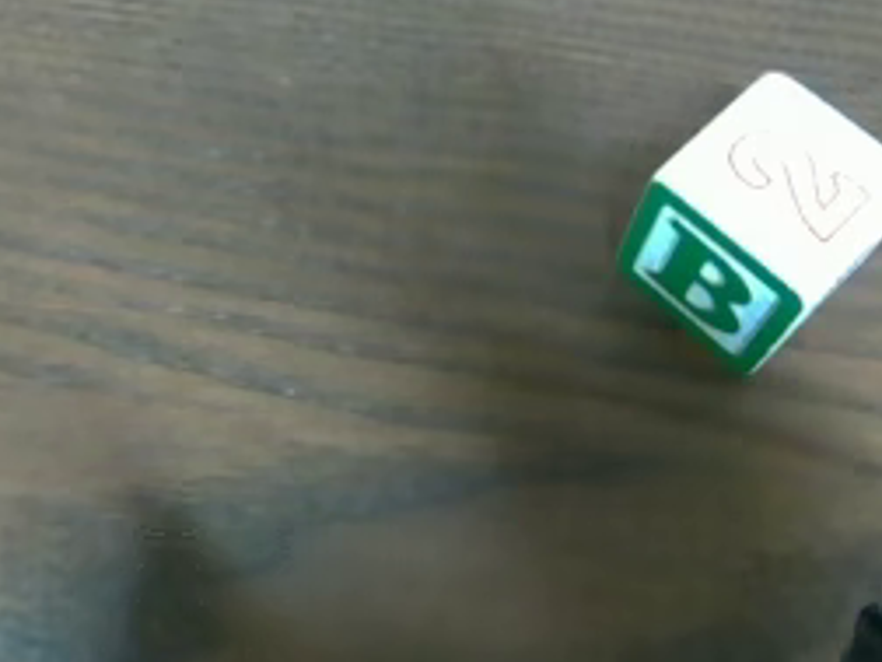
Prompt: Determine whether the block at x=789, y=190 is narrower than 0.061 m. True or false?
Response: true

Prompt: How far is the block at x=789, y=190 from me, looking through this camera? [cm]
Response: 17.2 cm

